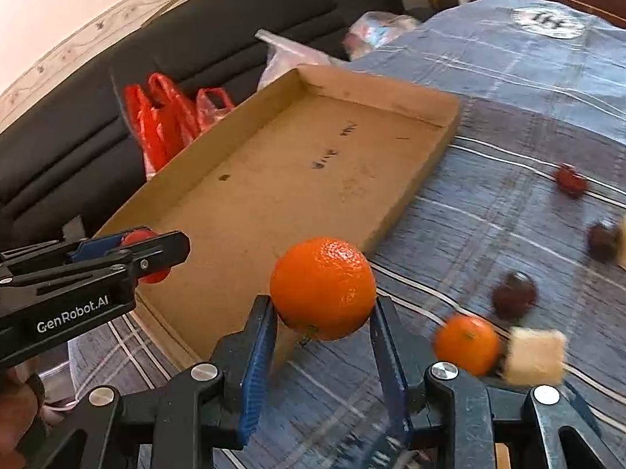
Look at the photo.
### Would a stick that only spans the distance from the camera to the smaller orange at 467,344 be long enough to touch the large orange at 323,287 from the camera?
yes

### Which of the smaller orange at 467,344 or the large orange at 323,287 would come nearer the other if slid leftward in the camera's view?
the smaller orange

### Would a student be correct in claiming the camera is closer to the smaller orange at 467,344 than to the large orange at 323,287?
no

### To drag the smaller orange at 467,344 away from the large orange at 323,287, should I pull it rightward in the picture?
yes

